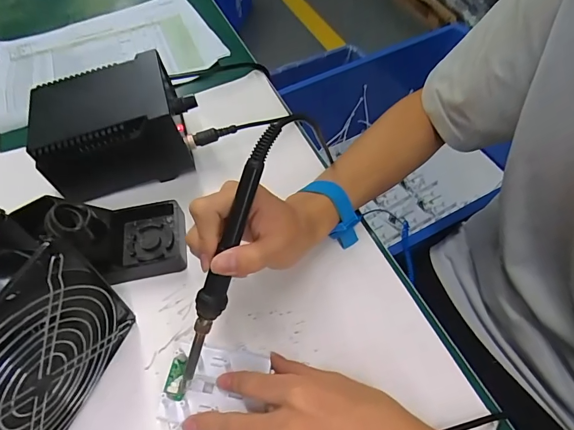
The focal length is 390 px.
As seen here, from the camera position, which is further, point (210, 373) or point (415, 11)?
point (415, 11)

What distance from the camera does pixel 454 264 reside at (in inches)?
21.15

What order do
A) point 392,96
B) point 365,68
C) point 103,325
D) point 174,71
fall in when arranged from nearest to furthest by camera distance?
point 103,325, point 174,71, point 365,68, point 392,96

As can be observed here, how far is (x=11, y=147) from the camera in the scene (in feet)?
1.581

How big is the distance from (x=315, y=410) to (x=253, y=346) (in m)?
0.107

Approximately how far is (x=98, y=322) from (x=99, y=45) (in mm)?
470

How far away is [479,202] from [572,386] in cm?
26.8

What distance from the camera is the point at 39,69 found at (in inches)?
22.31

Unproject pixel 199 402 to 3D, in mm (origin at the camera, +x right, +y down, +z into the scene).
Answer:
(-68, 146, 303)

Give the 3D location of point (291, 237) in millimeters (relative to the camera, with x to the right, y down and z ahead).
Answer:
(3, 18, 311)

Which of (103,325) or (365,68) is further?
(365,68)

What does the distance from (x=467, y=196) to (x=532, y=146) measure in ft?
1.709

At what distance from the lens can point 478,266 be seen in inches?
20.19

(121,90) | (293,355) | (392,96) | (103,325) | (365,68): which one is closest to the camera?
(103,325)

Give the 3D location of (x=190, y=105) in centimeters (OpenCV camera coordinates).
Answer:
(-10.5, -12.0, 42.3)

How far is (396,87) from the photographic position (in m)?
0.864

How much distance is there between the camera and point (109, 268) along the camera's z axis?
355mm

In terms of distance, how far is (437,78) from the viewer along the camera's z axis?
1.364 feet

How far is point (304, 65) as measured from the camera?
118.8 cm

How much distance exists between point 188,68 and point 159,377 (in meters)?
0.417

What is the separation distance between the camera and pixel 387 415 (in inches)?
9.74

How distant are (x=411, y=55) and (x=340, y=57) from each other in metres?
0.403

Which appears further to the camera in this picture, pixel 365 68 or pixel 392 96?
pixel 392 96
